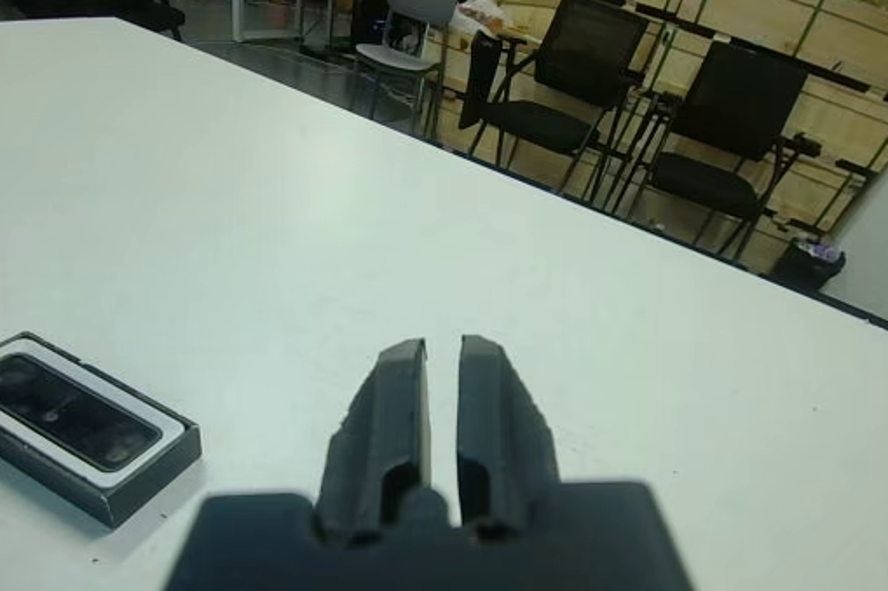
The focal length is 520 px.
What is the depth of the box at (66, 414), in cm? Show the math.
Real span ≈ 5.2 cm
Edge pixels: (29, 474), (95, 369)
Span in the image = √((95 - 29)² + (474 - 369)²) = 124 px
Depth = focal length · real span / span in the image = 520 · 5.2 / 124 = 21.8 cm
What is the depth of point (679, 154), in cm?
232.8
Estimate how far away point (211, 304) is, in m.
0.33
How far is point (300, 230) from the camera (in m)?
0.43
